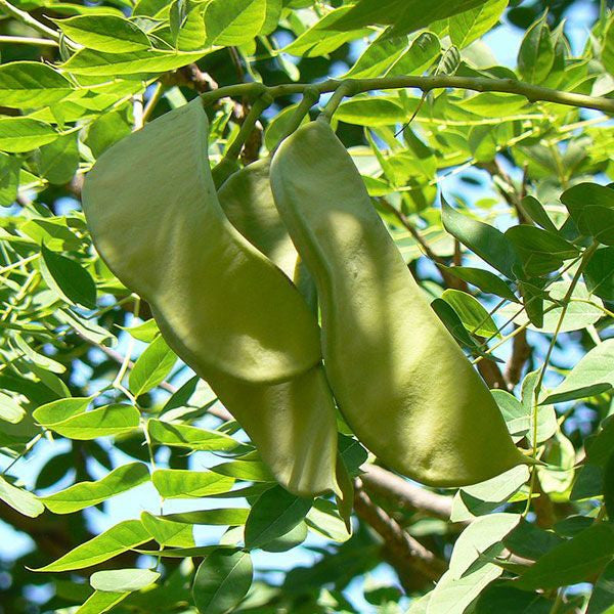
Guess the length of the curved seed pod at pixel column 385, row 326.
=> 0.140 m
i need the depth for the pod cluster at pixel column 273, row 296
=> 0.596 m
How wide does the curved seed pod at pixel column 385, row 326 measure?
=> 0.041 m
